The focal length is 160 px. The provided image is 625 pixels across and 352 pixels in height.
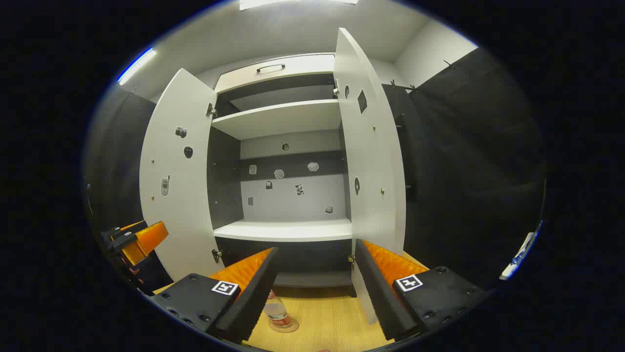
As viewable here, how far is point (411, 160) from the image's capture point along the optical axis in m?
0.91

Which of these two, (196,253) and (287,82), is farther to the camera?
(287,82)

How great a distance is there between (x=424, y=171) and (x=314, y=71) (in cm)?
96.7

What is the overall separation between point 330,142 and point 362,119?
0.50 m

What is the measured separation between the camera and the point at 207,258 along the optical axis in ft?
1.28

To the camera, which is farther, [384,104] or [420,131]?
[420,131]

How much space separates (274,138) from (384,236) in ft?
2.38

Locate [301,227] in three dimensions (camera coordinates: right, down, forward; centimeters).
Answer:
(-4.7, 20.4, 57.1)

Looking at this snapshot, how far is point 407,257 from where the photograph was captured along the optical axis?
73.3 cm

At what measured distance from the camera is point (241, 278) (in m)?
0.08

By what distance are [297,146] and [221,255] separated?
669mm

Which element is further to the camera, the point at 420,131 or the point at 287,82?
the point at 420,131

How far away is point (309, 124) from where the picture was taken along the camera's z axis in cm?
66.1

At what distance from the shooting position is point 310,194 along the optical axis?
0.75m

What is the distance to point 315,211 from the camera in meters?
0.75

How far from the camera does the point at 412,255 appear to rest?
0.85 m

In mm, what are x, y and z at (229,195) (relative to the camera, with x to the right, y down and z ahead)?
(-378, 79, 633)

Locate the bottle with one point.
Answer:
(277, 313)
